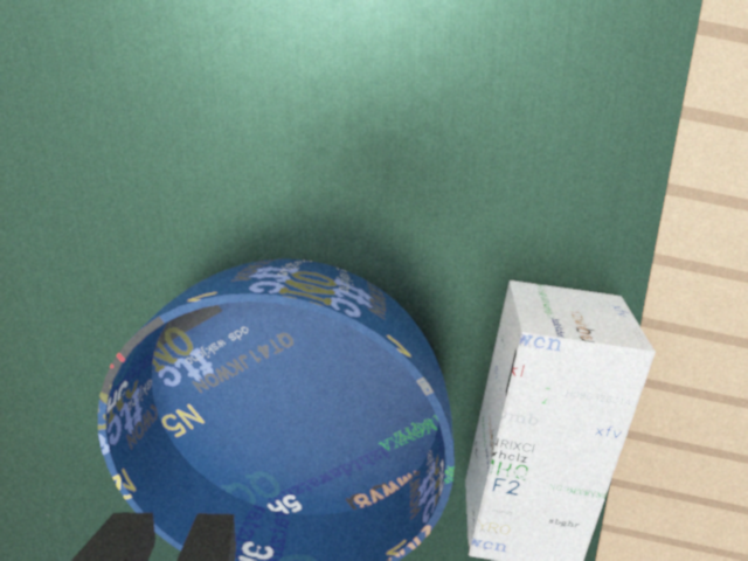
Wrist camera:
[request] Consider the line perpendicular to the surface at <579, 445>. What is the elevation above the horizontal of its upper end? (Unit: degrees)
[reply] 90 deg
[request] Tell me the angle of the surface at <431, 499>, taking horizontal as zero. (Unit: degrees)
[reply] 88 deg
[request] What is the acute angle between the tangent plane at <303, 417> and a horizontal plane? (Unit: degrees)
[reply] 0 deg
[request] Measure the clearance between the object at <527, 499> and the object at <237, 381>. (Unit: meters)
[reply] 0.011 m
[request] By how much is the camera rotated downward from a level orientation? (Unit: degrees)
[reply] 66 deg
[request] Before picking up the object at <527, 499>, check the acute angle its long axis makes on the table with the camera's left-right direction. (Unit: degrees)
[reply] 84 deg
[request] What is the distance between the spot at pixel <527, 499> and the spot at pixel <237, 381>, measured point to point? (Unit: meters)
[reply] 0.105 m
